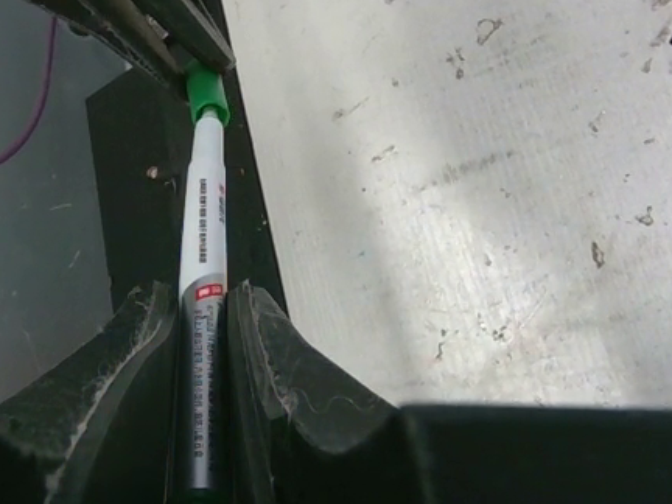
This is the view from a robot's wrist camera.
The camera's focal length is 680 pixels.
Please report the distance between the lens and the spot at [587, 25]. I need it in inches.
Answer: I'd say 12.8 in.
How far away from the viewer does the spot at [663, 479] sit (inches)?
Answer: Somewhere near 1.3 in.
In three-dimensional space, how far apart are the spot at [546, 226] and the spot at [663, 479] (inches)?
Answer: The distance is about 11.8 in.
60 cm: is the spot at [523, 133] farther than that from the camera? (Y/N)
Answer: N.
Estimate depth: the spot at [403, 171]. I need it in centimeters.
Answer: 36.0 cm, roughly.
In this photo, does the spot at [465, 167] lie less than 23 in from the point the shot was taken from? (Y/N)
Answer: Y.
